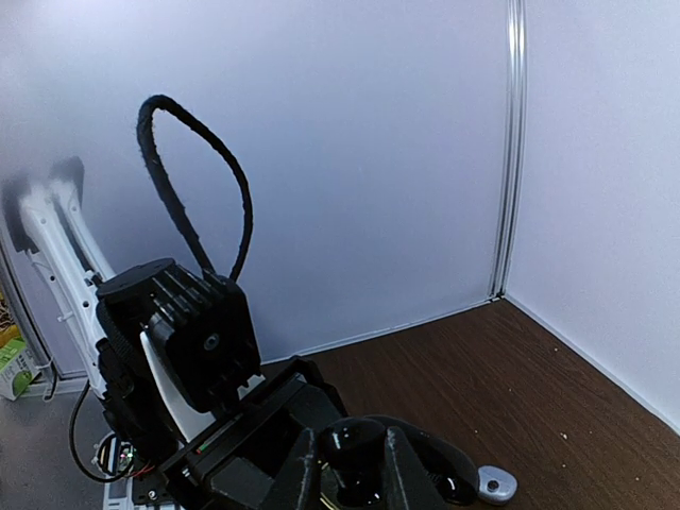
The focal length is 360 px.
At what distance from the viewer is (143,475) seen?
377 millimetres

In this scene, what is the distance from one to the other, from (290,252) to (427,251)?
0.288 metres

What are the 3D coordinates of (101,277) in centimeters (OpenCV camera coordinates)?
(-22.4, 2.3, 27.9)

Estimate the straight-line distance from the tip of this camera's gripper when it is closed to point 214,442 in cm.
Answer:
8.1

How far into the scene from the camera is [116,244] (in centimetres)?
50.8

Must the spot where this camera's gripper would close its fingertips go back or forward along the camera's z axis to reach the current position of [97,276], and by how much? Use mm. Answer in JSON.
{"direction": "forward", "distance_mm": 184}

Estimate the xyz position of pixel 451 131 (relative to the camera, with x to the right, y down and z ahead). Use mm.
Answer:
(206, -236, 654)

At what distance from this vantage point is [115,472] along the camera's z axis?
0.381 meters

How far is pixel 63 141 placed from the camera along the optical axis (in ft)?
1.370

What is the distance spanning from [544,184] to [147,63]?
29.75 inches

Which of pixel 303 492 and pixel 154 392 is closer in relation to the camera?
pixel 303 492

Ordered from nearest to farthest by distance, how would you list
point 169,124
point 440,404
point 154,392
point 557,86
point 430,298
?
point 154,392 → point 169,124 → point 440,404 → point 557,86 → point 430,298

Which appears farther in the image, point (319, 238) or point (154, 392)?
point (319, 238)

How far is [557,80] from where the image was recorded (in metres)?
0.563

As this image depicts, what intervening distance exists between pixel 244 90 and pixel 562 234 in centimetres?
63.9

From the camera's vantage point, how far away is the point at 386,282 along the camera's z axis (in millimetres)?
725

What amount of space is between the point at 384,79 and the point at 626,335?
0.626m

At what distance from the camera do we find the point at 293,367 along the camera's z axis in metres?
0.182

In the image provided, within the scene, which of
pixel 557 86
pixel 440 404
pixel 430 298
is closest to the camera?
pixel 440 404

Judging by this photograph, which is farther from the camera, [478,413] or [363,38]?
[363,38]

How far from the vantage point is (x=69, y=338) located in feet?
1.730

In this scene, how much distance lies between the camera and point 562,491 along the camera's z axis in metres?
0.341

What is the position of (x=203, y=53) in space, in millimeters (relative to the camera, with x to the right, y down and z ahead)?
(-211, -297, 453)

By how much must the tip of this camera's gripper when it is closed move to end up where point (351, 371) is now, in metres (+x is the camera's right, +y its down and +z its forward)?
(0.009, 0.150, 0.510)

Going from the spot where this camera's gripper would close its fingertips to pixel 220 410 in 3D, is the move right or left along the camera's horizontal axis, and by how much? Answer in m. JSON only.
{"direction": "left", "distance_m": 0.059}

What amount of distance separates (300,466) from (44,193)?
376 mm

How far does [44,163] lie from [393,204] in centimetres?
61.8
